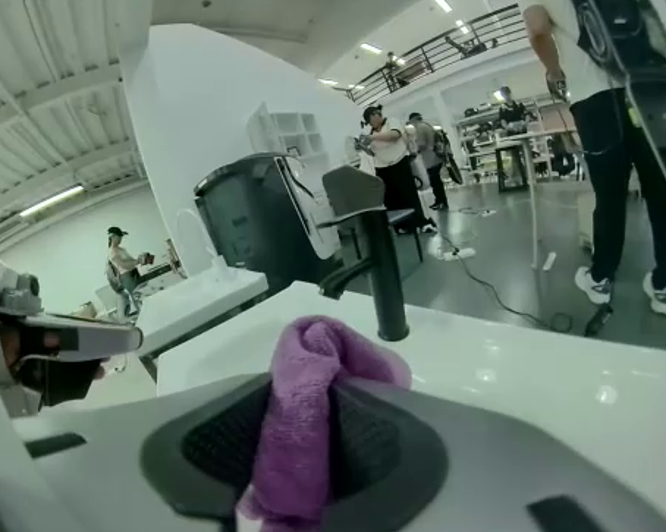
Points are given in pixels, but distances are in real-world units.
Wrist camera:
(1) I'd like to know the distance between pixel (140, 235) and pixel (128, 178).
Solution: It comes to 1.06 meters.
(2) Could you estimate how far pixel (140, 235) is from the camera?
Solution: Maybe 2.88 meters.
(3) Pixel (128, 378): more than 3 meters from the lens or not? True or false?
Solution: False
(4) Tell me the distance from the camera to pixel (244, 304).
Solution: It's roughly 0.66 meters from the lens.
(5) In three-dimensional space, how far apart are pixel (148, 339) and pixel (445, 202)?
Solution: 3.24 meters or so.
